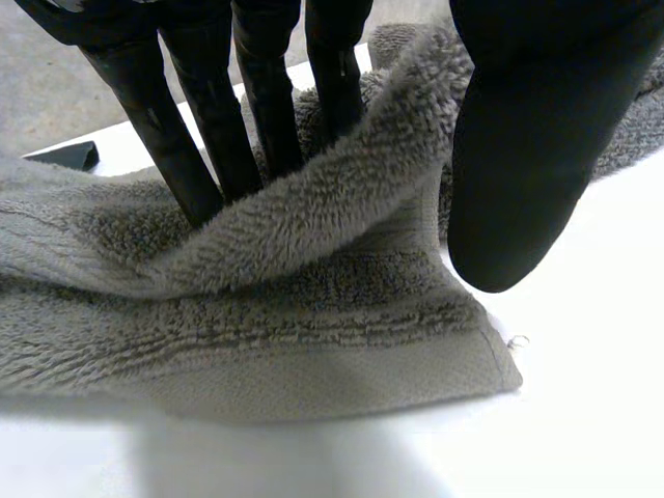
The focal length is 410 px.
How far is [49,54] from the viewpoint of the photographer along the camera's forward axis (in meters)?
0.49

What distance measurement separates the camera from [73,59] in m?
0.50

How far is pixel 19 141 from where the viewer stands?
0.50 meters

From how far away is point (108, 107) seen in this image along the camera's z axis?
0.54m

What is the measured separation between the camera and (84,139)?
0.51 m

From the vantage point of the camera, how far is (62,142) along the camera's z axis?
52.0 centimetres

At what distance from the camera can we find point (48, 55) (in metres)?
0.49

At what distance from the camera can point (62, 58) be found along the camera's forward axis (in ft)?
1.63
